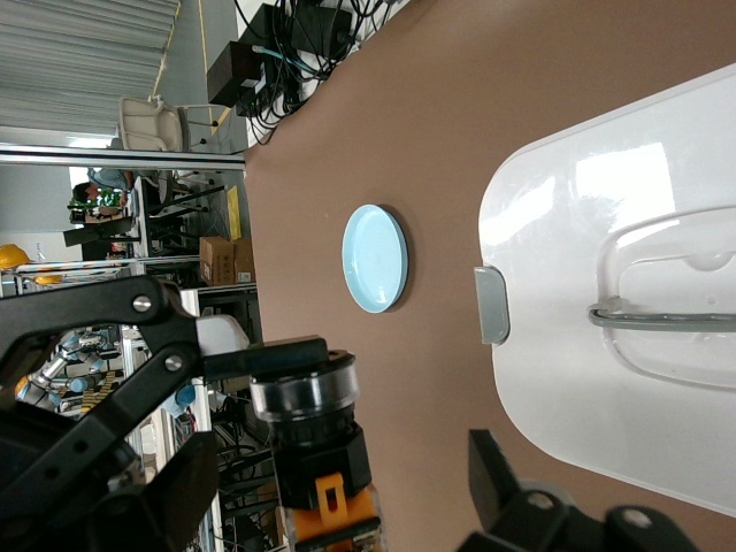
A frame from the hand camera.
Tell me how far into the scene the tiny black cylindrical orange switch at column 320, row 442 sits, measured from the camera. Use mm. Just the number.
134
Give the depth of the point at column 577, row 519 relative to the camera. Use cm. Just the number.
10.4
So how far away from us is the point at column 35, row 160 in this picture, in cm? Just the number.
105.2
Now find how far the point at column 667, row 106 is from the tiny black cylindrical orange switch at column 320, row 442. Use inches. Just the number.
10.2
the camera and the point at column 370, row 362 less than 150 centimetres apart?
Yes
